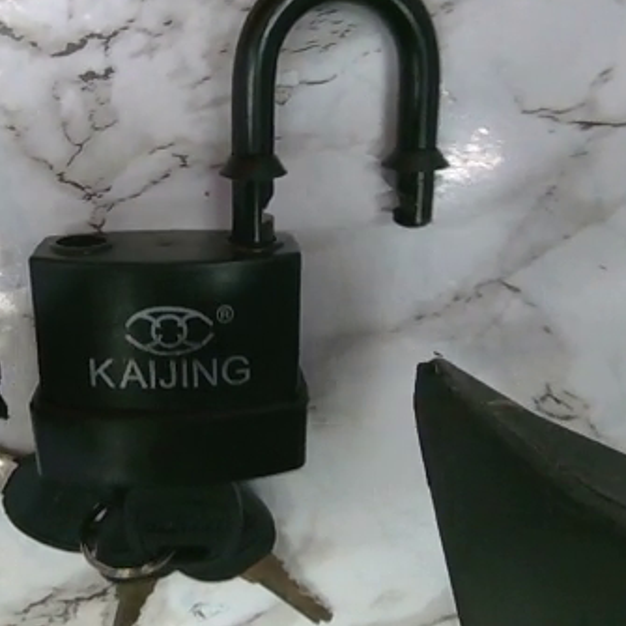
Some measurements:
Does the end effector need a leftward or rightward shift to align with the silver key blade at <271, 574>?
Should be right.

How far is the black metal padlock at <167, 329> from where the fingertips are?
16 millimeters.

